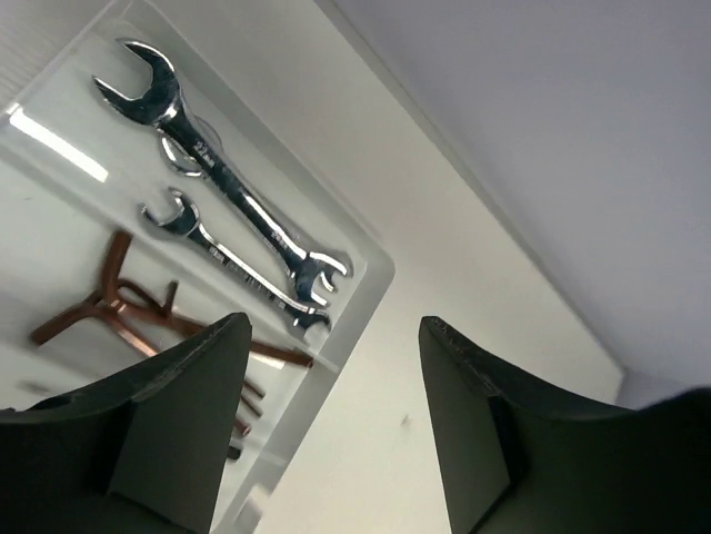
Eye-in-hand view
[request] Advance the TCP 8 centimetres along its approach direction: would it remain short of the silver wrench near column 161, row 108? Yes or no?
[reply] Yes.
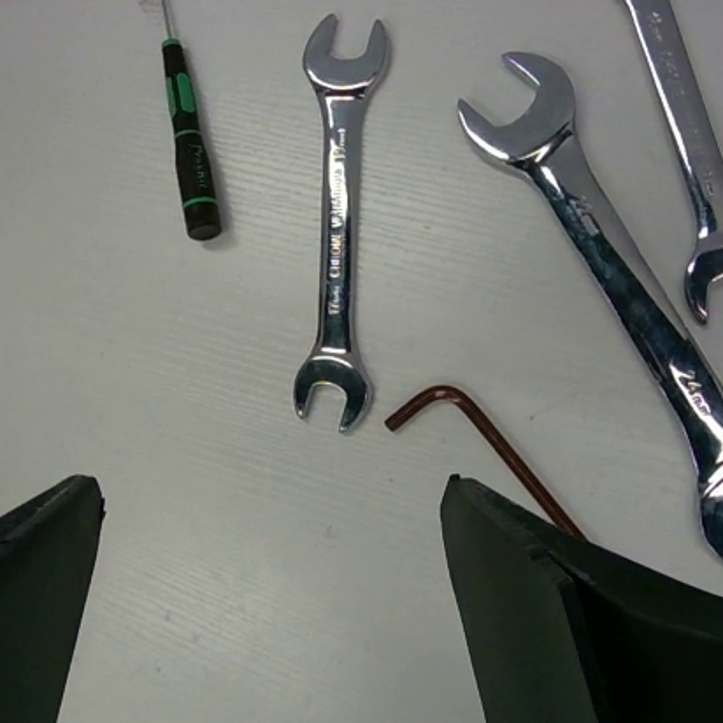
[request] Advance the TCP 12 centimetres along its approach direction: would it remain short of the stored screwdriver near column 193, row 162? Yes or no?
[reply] Yes.
